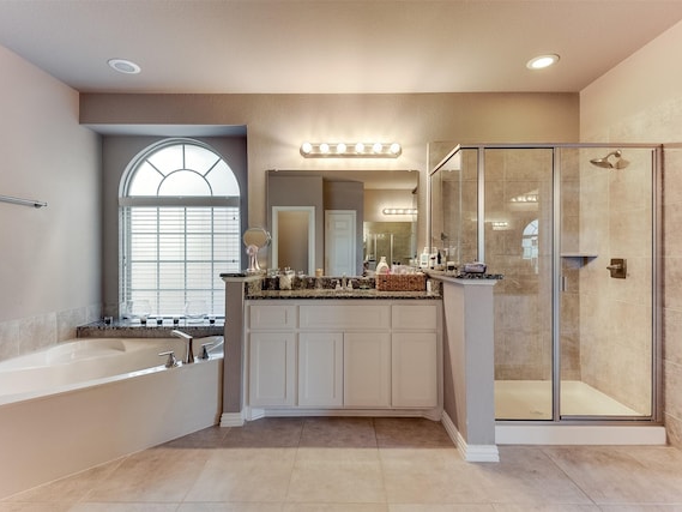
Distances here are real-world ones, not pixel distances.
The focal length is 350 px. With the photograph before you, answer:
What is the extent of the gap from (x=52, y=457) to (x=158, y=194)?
2257 mm

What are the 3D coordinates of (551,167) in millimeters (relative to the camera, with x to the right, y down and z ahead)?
(1425, -601, 2373)

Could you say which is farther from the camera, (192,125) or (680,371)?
(192,125)

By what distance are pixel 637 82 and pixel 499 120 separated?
0.87m

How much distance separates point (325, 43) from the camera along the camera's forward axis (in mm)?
2206

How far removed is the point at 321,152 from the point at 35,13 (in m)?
1.89

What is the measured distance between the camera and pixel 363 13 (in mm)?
1943

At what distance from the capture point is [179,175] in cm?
333

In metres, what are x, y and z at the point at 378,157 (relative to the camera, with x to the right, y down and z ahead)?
(0.31, -0.83, 2.96)

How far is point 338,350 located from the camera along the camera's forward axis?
2340mm

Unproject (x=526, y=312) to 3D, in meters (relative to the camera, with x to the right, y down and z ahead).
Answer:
(1.47, 0.44, 2.77)

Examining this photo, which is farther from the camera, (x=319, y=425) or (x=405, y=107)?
(x=405, y=107)

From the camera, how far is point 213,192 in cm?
330

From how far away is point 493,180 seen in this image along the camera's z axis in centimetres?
284

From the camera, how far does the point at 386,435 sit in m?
2.16

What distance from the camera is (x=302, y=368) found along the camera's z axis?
2.33 meters

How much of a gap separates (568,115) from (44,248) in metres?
4.27

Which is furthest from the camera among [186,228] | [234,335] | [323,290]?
[186,228]

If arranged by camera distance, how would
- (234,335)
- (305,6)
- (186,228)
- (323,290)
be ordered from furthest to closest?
(186,228), (323,290), (234,335), (305,6)

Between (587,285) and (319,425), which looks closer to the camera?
(319,425)

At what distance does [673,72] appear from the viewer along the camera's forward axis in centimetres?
208

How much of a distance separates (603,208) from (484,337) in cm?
162

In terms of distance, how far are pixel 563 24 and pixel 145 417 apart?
3.31m
